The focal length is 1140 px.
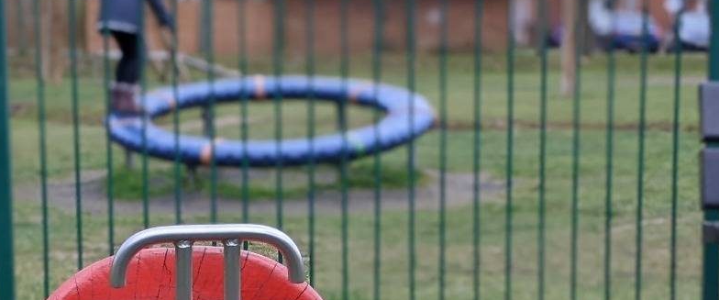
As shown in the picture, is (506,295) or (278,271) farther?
(506,295)

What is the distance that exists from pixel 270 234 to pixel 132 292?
443 mm

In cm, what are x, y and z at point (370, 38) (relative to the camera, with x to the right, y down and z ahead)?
(11, -106, 1070)

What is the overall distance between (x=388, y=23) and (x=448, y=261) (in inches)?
617

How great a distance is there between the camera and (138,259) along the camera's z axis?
2.19 metres

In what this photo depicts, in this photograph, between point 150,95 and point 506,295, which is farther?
point 150,95

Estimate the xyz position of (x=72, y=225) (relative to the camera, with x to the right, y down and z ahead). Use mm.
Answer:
(-1128, 296, 4514)

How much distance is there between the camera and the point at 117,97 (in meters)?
7.38

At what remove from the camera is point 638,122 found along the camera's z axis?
16.3 feet

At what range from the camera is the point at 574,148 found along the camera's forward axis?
205 inches

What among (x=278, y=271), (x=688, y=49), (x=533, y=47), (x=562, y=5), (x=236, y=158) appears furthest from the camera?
(x=562, y=5)

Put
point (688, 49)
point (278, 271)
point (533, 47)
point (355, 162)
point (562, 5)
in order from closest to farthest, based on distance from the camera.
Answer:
point (278, 271)
point (688, 49)
point (533, 47)
point (355, 162)
point (562, 5)

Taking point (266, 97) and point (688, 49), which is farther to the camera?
point (266, 97)

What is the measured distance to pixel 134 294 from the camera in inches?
86.9

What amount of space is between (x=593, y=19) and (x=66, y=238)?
23.0ft

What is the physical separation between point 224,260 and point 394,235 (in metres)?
4.71

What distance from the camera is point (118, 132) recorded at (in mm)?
7218

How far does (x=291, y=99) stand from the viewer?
35.1ft

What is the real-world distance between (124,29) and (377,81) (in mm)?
1981

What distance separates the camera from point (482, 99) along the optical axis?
9.99 metres

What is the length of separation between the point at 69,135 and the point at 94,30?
704 mm

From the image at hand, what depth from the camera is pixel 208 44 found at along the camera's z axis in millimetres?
4610

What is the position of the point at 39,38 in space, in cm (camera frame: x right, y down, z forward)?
(-121, -42, 432)
